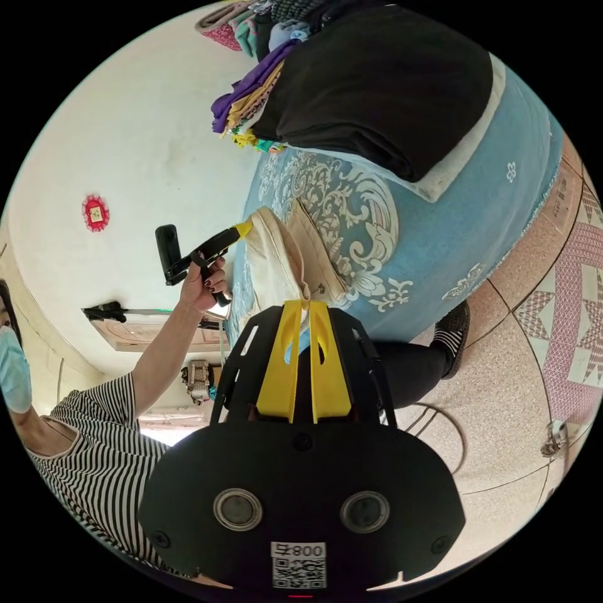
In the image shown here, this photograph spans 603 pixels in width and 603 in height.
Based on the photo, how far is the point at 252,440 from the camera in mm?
44

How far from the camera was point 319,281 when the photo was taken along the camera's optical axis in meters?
0.276

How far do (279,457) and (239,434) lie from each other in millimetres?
15

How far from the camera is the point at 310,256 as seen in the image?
1.005 ft

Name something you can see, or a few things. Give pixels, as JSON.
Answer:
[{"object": "blue patterned bed cover", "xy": [402, 251]}, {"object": "yellow pants", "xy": [269, 257]}, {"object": "tiled floor", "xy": [534, 314]}]

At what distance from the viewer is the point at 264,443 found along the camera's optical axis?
0.044 meters

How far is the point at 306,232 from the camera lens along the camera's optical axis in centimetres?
33.4

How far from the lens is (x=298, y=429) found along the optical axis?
48 mm

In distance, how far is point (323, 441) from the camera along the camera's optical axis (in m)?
0.045

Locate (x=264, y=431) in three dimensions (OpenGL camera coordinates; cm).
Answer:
(-1.2, -3.9, -4.7)

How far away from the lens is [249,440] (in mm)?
44

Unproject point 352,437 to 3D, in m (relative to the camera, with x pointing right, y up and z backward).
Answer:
(0.015, -0.041, -0.046)
